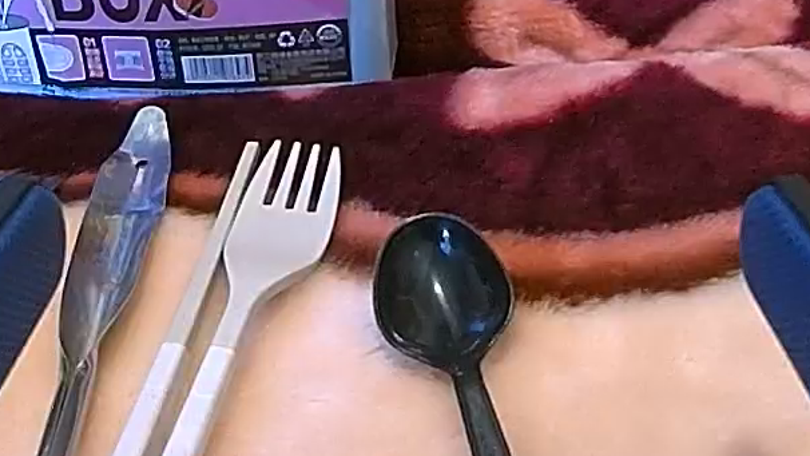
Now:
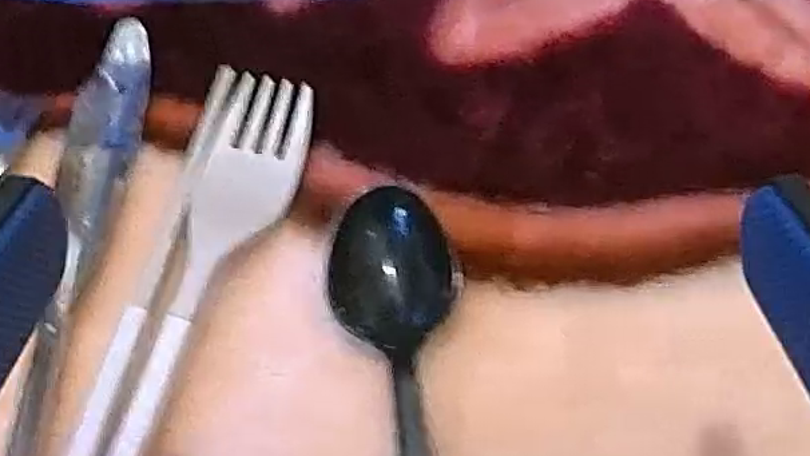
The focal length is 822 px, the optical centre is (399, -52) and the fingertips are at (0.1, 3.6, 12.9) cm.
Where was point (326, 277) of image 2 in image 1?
[372, 307]
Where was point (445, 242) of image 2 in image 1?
[495, 258]
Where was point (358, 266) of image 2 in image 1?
[408, 283]
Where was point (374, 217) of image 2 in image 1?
[421, 238]
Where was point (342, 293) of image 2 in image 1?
[392, 316]
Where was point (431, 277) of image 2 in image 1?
[483, 289]
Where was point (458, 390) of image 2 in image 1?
[525, 398]
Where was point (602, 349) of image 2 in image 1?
[663, 350]
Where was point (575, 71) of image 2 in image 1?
[594, 125]
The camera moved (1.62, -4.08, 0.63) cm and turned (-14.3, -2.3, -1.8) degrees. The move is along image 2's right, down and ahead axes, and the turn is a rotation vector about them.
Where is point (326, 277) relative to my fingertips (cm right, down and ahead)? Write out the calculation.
In image 1: (372, 307)
Lens distortion: significant, but it mostly cancels in the depth
With the camera's turn undone = (372, 307) rotated by (14.3, 2.3, 1.8) degrees = (399, 82)
Disparity in y = 82 - 277 = -195 px
Pixels from centre = 82 - (-52) = 134 px
Depth = (focal length × move down - pixels from centre × move ahead) / disparity = (822 × (-4.08) - 134 × 0.63) / (-195) = (-3353.76 - 84.42) / (-195) = -3438.18 / (-195) = 17.6 cm
Right of the camera ≈ -1.6 cm
Down from the camera ≈ 7.5 cm
From the fingertips = (right, down, depth) - fingertips = (-1.6, 7.5, 17.6) - (0.1, 3.6, 12.9) = (-1.7, 3.9, 4.7) cm
Between the fingers? no
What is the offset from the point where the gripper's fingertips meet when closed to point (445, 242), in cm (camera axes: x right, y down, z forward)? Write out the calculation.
In image 1: (495, 258)
Lens distortion: significant, but it mostly cancels in the depth
With the camera's turn undone = (495, 258) rotated by (14.3, 2.3, 1.8) degrees = (516, 44)
Disparity in y = 44 - 242 = -198 px
Pixels from centre = 44 - (-52) = 96 px
Depth = (focal length × move down - pixels from centre × move ahead) / disparity = (822 × (-4.08) - 96 × 0.63) / (-198) = (-3353.76 - 60.48) / (-198) = -3414.24 / (-198) = 17.2 cm
Right of the camera ≈ 1.0 cm
Down from the camera ≈ 6.4 cm
From the fingertips = (right, down, depth) - fingertips = (1.0, 6.4, 17.2) - (0.1, 3.6, 12.9) = (0.9, 2.8, 4.3) cm
Between the fingers? no
